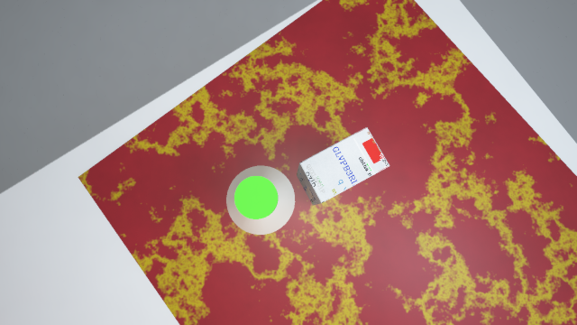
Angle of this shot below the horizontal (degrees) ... 81°
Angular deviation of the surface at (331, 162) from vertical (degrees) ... 90°
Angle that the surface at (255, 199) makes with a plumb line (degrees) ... 90°
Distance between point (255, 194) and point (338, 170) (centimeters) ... 8 centimetres
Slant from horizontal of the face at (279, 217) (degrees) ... 60°
